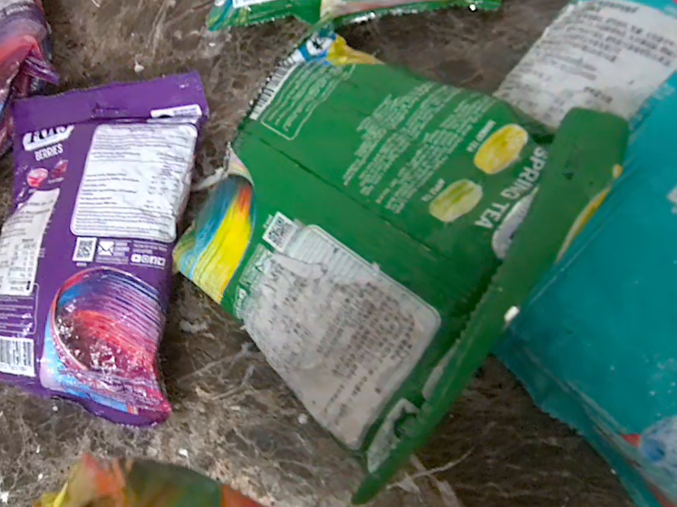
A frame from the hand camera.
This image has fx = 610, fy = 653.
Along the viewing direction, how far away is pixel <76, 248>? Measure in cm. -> 28.4
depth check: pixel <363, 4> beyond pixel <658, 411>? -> Yes.
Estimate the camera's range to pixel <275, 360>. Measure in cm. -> 24.2
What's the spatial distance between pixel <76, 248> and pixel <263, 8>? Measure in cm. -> 14.5
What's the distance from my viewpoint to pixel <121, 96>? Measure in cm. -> 30.8
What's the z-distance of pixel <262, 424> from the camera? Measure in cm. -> 27.4
